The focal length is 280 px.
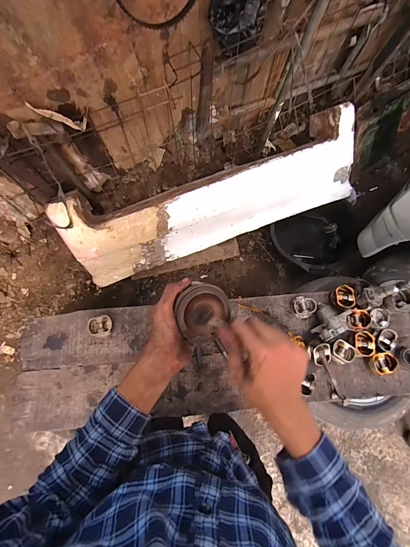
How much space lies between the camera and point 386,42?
120.0cm

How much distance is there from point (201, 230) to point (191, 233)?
0.164ft

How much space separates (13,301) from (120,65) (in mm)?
1124

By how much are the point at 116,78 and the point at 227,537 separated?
1.03m

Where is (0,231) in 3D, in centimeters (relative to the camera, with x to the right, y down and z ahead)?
(-90.6, -18.5, 122.4)

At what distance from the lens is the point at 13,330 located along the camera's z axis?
1.30 m

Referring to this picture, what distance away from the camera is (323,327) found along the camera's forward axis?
0.84m

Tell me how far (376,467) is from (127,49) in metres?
1.84

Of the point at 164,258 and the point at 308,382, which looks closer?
the point at 308,382

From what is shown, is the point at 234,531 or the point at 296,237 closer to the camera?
the point at 234,531

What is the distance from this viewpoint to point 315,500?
30.8cm

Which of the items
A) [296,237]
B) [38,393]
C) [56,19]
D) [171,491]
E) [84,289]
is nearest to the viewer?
[171,491]

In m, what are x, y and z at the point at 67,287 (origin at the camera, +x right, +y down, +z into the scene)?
(-0.689, 0.068, 1.383)

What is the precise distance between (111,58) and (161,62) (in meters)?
0.15

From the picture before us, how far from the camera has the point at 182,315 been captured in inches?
13.10

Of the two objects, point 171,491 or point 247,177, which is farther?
point 247,177

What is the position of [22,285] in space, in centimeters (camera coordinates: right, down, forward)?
(-88.3, 6.0, 133.4)

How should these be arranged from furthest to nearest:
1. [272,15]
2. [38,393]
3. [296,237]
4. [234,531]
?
1. [296,237]
2. [272,15]
3. [38,393]
4. [234,531]

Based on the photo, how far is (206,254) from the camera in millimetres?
1402

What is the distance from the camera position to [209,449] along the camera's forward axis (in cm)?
42.7

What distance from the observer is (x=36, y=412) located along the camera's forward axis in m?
0.78

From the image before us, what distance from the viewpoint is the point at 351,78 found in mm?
1366

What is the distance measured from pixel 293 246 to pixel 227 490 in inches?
52.48
